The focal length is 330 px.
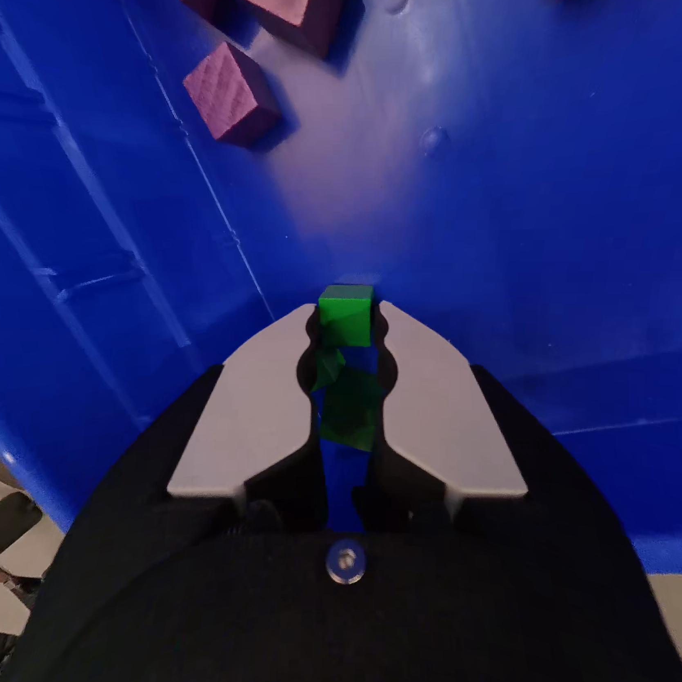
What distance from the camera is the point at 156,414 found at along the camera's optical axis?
101mm

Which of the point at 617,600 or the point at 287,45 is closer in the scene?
the point at 617,600

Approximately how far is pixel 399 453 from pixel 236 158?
0.130 metres

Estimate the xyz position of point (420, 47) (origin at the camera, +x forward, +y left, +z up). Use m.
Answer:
(0.104, -0.026, 0.095)

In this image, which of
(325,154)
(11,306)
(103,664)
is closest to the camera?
(103,664)

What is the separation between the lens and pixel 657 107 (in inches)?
3.72

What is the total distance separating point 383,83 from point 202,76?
0.060 metres

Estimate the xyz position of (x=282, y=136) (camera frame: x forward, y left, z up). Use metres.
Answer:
(0.126, 0.022, 0.079)

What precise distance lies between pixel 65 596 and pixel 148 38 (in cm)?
17.2

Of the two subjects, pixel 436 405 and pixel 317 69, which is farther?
pixel 317 69

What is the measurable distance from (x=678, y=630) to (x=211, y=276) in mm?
296

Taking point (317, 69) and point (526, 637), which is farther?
point (317, 69)

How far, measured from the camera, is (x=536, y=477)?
0.064 m

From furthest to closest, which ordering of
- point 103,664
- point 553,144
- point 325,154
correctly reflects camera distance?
point 325,154, point 553,144, point 103,664

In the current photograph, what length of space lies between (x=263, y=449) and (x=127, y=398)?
5.2 cm

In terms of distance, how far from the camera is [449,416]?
7.7 cm

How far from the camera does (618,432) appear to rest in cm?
13.4

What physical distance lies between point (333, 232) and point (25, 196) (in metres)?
0.093

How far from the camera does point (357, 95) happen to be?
0.375 feet

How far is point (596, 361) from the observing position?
0.129 metres

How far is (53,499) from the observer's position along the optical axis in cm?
7.8

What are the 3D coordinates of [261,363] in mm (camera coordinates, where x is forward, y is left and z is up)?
(94, 22, -6)

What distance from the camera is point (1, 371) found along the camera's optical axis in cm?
7.5
